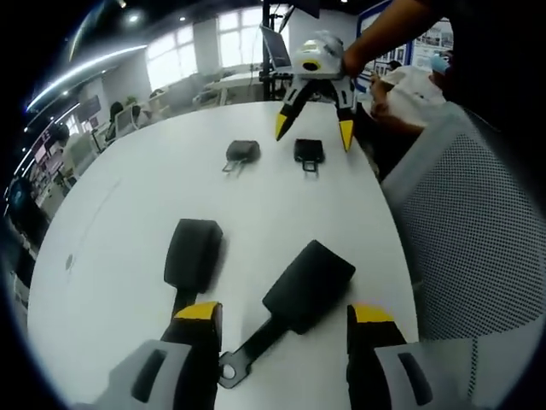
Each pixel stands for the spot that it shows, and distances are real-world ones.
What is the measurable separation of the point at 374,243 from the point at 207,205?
0.730ft

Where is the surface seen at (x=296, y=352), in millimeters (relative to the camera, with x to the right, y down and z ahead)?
(12, 114, 123)

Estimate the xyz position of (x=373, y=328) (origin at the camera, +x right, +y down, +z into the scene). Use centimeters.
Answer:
(4.6, 5.5, 7.0)

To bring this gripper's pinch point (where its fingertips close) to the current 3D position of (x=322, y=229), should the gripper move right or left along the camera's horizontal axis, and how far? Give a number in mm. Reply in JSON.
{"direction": "right", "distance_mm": 44}

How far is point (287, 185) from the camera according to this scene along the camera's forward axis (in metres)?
0.255

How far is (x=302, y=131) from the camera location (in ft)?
1.226

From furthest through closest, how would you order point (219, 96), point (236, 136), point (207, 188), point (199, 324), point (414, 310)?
1. point (219, 96)
2. point (236, 136)
3. point (207, 188)
4. point (414, 310)
5. point (199, 324)

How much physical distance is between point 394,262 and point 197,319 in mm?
196

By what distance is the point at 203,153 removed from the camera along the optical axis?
1.104 feet

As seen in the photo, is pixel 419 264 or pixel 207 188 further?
pixel 207 188

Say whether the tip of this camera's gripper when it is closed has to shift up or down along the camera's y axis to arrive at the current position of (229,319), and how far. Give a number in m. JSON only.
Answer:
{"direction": "down", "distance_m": 0.035}

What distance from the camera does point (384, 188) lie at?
0.256 m

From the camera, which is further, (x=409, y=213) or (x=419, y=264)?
(x=409, y=213)

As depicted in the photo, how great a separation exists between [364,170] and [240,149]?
0.215 metres

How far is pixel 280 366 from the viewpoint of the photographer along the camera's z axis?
115mm

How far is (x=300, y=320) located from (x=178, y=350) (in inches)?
3.79

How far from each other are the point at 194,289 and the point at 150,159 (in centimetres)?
39.9

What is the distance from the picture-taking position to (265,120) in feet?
1.431

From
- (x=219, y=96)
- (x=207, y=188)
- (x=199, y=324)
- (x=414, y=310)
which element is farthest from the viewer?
(x=219, y=96)

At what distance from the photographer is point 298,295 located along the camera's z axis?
0.437 ft

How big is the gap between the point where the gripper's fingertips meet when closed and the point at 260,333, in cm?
4.8

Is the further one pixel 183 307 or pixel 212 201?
pixel 212 201

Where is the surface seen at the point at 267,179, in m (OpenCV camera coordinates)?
(-0.022, -0.058, 0.266)

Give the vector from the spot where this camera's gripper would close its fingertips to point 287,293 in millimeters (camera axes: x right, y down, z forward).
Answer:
(1, 1, 19)

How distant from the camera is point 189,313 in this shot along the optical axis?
0.281ft

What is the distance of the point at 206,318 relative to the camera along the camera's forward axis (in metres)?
0.084

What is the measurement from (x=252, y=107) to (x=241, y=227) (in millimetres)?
519
